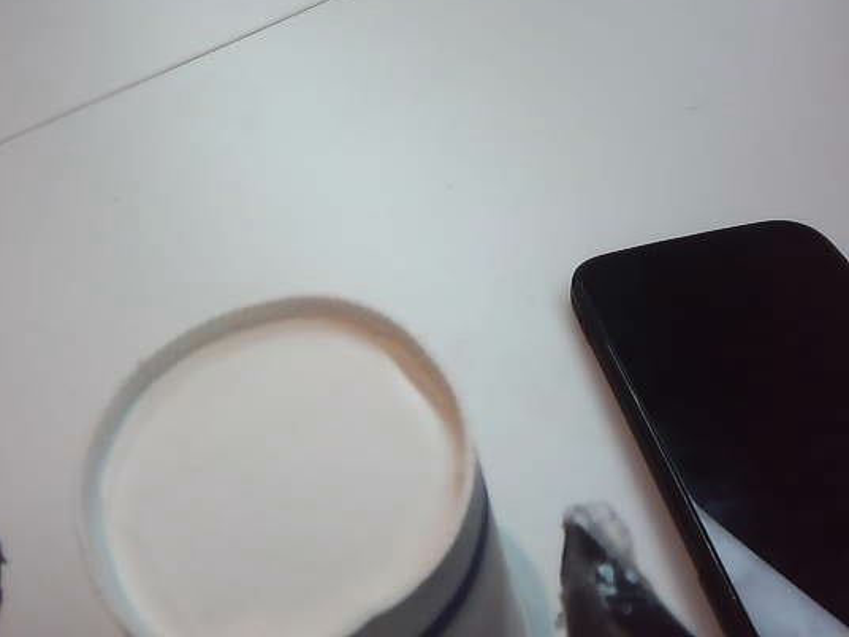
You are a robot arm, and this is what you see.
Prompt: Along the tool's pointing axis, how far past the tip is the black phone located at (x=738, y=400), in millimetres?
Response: 84 millimetres more.

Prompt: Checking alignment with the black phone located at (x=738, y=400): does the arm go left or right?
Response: The answer is right.

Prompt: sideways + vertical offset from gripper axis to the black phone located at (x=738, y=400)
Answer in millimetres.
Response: Shift 110 millimetres right and 52 millimetres down.

